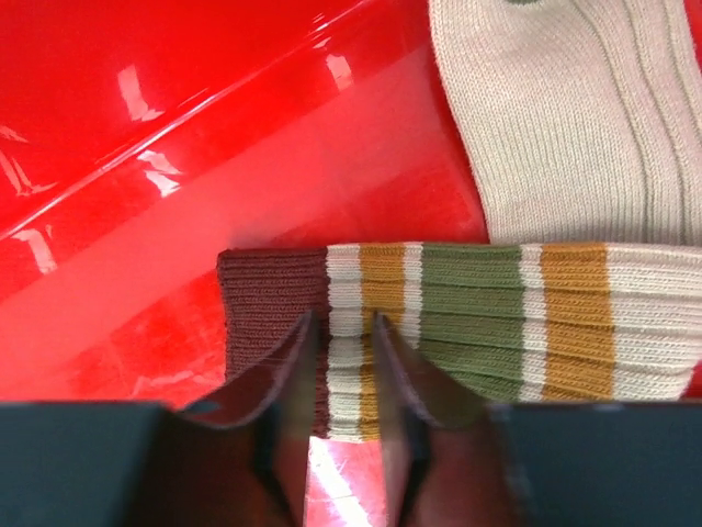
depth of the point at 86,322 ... 17.1 cm.
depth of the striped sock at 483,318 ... 13.0 cm.
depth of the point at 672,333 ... 10.9 cm.
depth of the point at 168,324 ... 16.7 cm.
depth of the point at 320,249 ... 14.6 cm.
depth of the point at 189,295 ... 16.4 cm.
